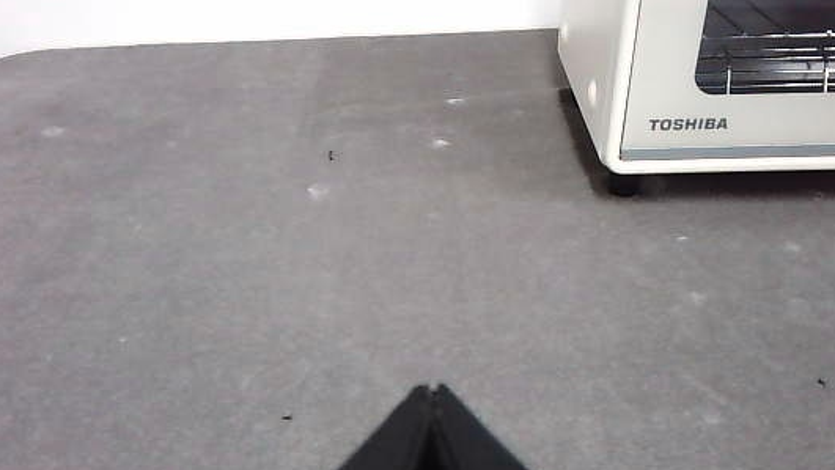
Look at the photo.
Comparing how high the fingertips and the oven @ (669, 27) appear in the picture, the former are lower.
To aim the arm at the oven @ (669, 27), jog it 0.116 m right and 0.057 m up.
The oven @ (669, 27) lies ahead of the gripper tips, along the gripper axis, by 0.266 m.
